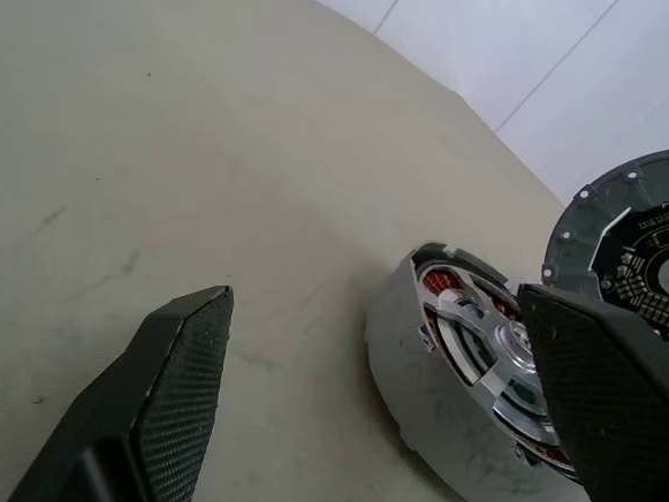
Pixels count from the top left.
the point at <608, 319> depth (from camera): 2.9 inches.
the point at <390, 241> depth (from camera): 9.1 inches.
the point at <469, 398> depth (from camera): 4.8 inches.
the point at <614, 246> depth (from camera): 6.0 inches.
the point at <169, 360> depth (from camera): 2.7 inches.
the point at <666, 303> depth (from camera): 5.7 inches.
estimated depth of the point at <500, 377>: 5.3 inches.
